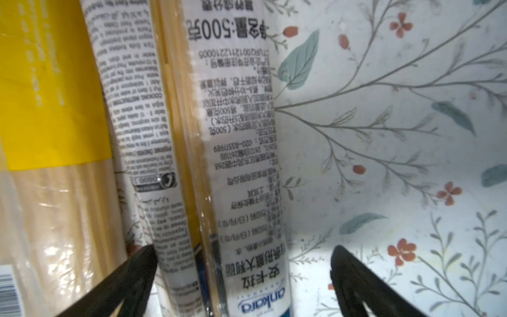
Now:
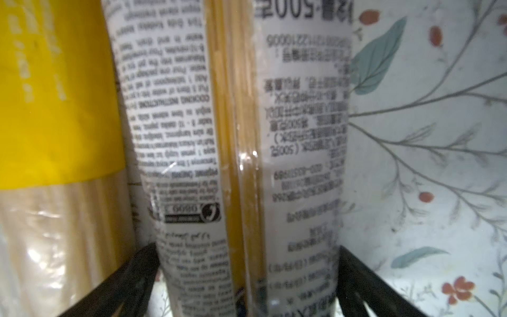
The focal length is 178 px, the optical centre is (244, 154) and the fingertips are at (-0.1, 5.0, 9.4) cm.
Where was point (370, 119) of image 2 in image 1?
[302, 108]
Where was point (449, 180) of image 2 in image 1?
[375, 153]
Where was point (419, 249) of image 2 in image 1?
[361, 215]
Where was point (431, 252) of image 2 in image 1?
[372, 218]
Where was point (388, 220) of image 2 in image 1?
[330, 191]
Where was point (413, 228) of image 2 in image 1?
[353, 197]
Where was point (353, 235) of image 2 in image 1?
[303, 206]
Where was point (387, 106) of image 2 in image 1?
[315, 97]
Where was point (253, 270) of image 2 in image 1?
[205, 227]
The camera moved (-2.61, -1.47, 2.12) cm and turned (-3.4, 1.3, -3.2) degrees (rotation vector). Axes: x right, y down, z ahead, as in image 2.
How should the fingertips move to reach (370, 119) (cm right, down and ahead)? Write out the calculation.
In image 1: (302, 108)
Lens distortion: small
With the camera's turn undone = (302, 108) rotated by (3.4, -1.3, 3.2) degrees = (301, 100)
Disparity in x = 301 − 370 = -69 px
Pixels from centre = 301 − 244 = 57 px
Depth = (focal length × move right − pixels from centre × move ahead) ÷ disparity = (178 × (-2.61) − 57 × 2.12) ÷ (-69) = (-464.58 − 120.84) ÷ (-69) = -585.42 ÷ (-69) = 8.5 cm
Right of the camera = (x − centre x) × depth ÷ focal length = (370 − 244) × 8.5 ÷ 178 = 6.0 cm
Down from the camera = (y − centre y) × depth ÷ focal length = (119 − 154) × 8.5 ÷ 178 = -1.7 cm
From the fingertips = (right, down, depth) − fingertips = (6.0, -1.7, 8.5) − (-0.1, 5.0, 9.4) = (6.1, -6.7, -0.9) cm
Would the fingertips close on that exact spot? no
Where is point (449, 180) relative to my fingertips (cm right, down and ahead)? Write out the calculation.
In image 1: (375, 153)
Lens distortion: small
With the camera's turn undone = (375, 153) rotated by (3.4, -1.3, 3.2) degrees = (369, 150)
Disparity in x = 369 − 449 = -80 px
Pixels from centre = 369 − 244 = 125 px
Depth = (focal length × move right − pixels from centre × move ahead) ÷ disparity = (178 × (-2.61) − 125 × 2.12) ÷ (-80) = (-464.58 − 265) ÷ (-80) = -729.58 ÷ (-80) = 9.1 cm
Right of the camera ≈ 10.6 cm
Down from the camera ≈ 1.2 cm
From the fingertips = (right, down, depth) − fingertips = (10.6, 1.2, 9.1) − (-0.1, 5.0, 9.4) = (10.7, -3.8, -0.3) cm
Would the fingertips close on that exact spot? no
